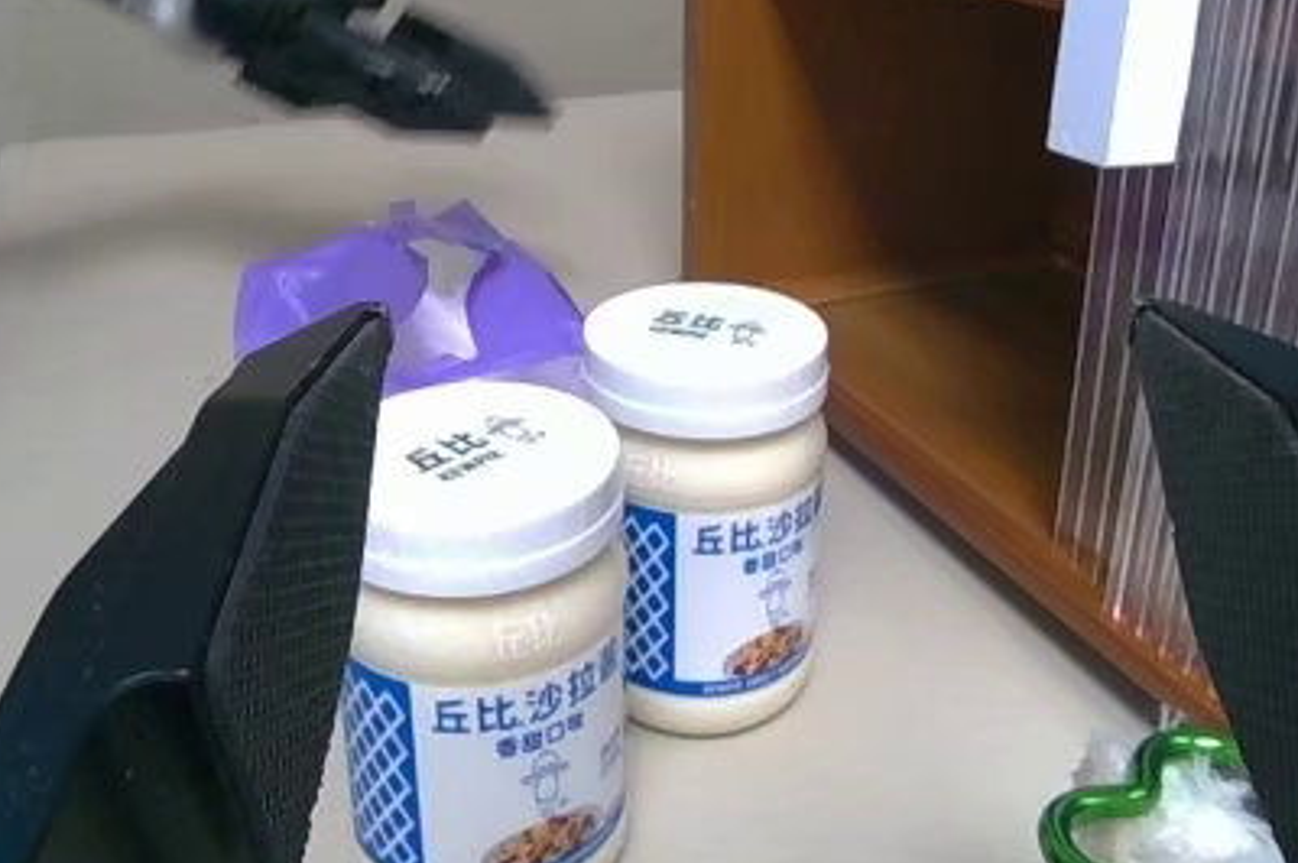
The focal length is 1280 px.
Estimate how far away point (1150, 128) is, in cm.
24.6
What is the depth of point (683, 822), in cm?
26.2
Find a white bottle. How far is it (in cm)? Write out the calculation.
Location: (709, 371)
Edges: (705, 283), (705, 734)
Size in the image = 734 - 283 = 451 px
Actual size ~ 10.0 cm
Distance = focal length * actual size / size in the image = 1280 * 10.0 / 451 = 28.4 cm
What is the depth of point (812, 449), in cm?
27.3
